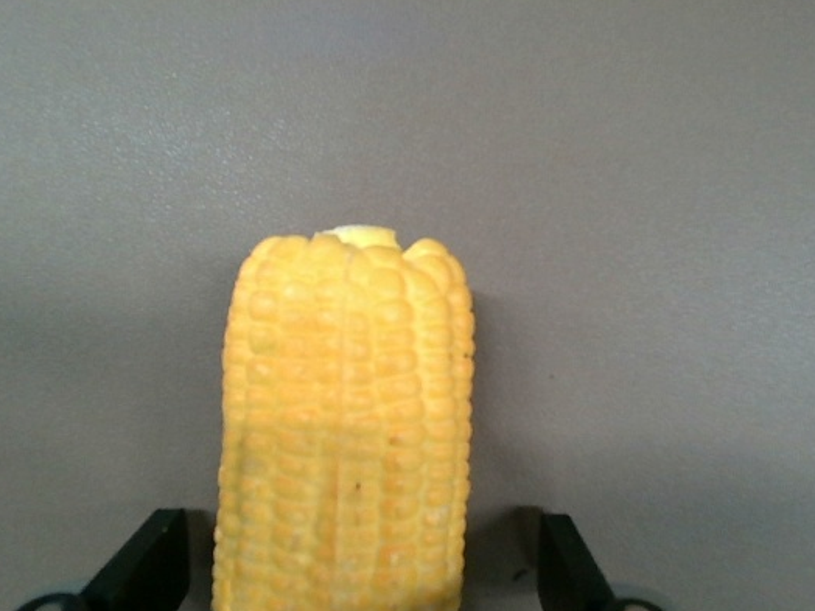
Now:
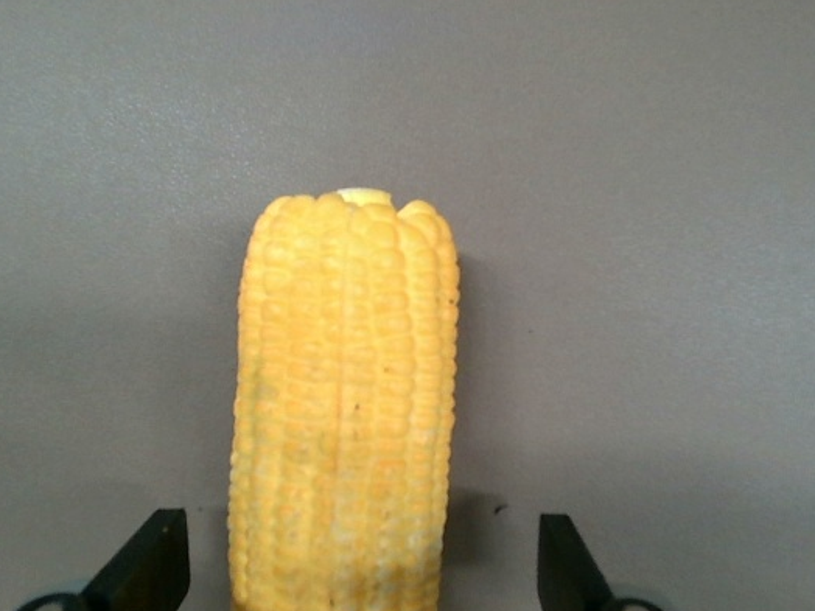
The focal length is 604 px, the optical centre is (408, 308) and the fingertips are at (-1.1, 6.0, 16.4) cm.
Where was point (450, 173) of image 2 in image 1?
[461, 201]
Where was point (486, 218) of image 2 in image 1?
[501, 251]
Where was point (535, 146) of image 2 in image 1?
[555, 171]
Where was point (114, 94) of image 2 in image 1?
[88, 116]
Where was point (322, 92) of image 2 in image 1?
[318, 113]
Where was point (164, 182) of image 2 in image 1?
[143, 214]
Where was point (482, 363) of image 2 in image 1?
[499, 413]
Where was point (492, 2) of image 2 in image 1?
[505, 11]
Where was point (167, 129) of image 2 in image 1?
[147, 155]
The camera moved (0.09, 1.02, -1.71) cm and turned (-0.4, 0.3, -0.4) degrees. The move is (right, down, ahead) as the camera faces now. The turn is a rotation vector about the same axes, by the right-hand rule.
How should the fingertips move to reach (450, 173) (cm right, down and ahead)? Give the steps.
Same point in image 1: (461, 201)
Lens distortion: small
Corrected for the turn = (461, 201) rotated by (0.4, -0.3, 0.4) degrees = (459, 197)
Shift in y = 197 - 173 = 24 px
Pixels from centre = 197 - 308 = -111 px
Depth = (focal length · move down - pixels from centre · move ahead) / shift = (604 · 1.02 - (-111) · (-1.71)) / 24 = (616.08 - 189.81) / 24 = 426.27 / 24 = 17.8 cm
Right of the camera = (x - centre x) · depth / focal length = (450 - 408) · 17.8 / 604 = 1.2 cm
Down from the camera = (y - centre y) · depth / focal length = (173 - 308) · 17.8 / 604 = -4.0 cm
From the fingertips = (right, down, depth) - fingertips = (1.2, -4.0, 17.8) - (-1.1, 6.0, 16.4) = (2.3, -10.0, 1.4) cm
Between the fingers? no
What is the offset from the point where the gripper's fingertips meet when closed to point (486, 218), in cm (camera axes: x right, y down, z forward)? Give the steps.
Same point in image 1: (501, 251)
Lens distortion: small
Corrected for the turn = (501, 251) rotated by (0.4, -0.3, 0.4) degrees = (498, 247)
Shift in y = 247 - 218 = 29 px
Pixels from centre = 247 - 308 = -61 px
Depth = (focal length · move down - pixels from centre · move ahead) / shift = (604 · 1.02 - (-61) · (-1.71)) / 29 = (616.08 - 104.31) / 29 = 511.77 / 29 = 17.6 cm
Right of the camera = (x - centre x) · depth / focal length = (486 - 408) · 17.6 / 604 = 2.3 cm
Down from the camera = (y - centre y) · depth / focal length = (218 - 308) · 17.6 / 604 = -2.6 cm
From the fingertips = (right, down, depth) - fingertips = (2.3, -2.6, 17.6) - (-1.1, 6.0, 16.4) = (3.4, -8.6, 1.2) cm
Between the fingers? no
